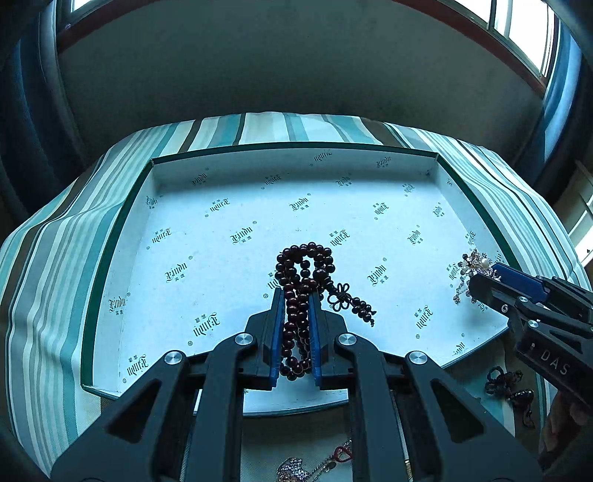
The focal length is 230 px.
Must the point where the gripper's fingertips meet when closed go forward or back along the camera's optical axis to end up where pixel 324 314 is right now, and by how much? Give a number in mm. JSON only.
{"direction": "back", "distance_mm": 37}

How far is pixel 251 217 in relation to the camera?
190 mm

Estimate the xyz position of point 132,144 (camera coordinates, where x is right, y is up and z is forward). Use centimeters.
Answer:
(-30.4, 17.8, 31.3)

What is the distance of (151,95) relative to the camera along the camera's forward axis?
1.488ft

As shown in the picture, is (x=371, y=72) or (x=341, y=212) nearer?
(x=341, y=212)

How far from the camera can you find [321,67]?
489 millimetres

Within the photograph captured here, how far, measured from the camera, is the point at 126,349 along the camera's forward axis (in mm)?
111

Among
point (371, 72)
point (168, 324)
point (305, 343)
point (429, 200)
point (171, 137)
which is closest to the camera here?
point (305, 343)

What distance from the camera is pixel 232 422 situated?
0.041 meters

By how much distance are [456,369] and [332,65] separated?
2.243 ft

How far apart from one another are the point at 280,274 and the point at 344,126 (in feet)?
1.082

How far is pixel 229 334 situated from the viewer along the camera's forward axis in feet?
0.424

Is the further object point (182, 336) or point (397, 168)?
point (397, 168)

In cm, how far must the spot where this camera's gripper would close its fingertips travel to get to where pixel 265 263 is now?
4.3

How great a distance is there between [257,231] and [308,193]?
0.214 feet

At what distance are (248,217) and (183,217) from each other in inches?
2.39

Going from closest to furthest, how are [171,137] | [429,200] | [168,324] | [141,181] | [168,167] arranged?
[168,324], [141,181], [168,167], [429,200], [171,137]

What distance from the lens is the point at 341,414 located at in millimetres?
103

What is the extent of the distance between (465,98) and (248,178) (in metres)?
0.882

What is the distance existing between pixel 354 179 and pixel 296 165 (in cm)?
6.3

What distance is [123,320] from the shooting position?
0.124 metres

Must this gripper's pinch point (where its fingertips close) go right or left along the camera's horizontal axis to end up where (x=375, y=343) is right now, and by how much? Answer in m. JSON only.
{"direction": "right", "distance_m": 0.052}

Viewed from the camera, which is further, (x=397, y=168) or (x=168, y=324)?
(x=397, y=168)

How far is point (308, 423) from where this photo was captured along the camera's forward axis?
100mm

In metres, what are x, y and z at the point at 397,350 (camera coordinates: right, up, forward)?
(0.067, -0.072, 0.127)

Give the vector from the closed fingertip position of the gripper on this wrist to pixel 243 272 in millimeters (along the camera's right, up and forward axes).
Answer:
(-37, 12, 27)

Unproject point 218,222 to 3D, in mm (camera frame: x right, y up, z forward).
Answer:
(-65, 16, 185)
